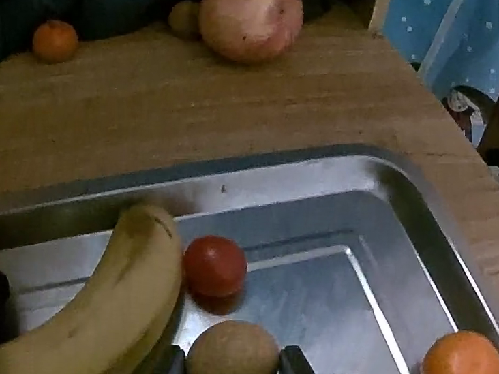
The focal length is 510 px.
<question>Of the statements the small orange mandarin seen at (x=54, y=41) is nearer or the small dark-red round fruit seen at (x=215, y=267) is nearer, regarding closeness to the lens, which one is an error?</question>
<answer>The small orange mandarin is nearer.</answer>
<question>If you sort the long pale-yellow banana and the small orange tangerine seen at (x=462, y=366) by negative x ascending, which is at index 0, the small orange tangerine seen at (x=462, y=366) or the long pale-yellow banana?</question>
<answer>The small orange tangerine.</answer>
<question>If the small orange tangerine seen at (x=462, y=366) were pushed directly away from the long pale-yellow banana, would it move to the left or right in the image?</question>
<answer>Right.</answer>
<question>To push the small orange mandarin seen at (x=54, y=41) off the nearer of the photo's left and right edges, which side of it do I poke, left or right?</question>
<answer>Right.</answer>
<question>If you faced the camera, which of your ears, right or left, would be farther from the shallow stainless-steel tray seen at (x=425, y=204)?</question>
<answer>Right.</answer>
